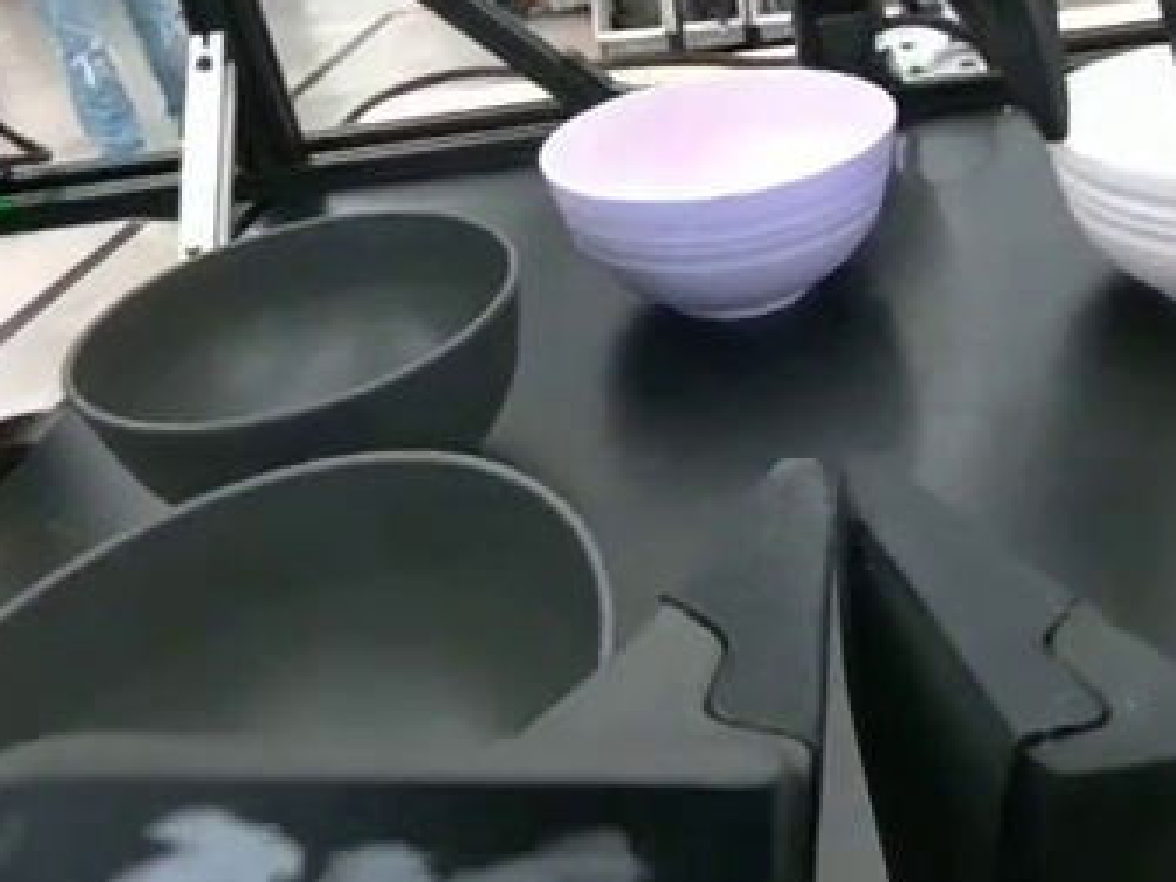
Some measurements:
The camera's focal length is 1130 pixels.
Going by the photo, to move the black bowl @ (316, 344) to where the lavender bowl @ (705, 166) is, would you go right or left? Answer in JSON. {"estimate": "right"}
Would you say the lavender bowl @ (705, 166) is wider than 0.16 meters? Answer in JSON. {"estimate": false}
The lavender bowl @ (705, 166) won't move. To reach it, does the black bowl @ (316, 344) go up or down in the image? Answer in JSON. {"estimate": "up"}
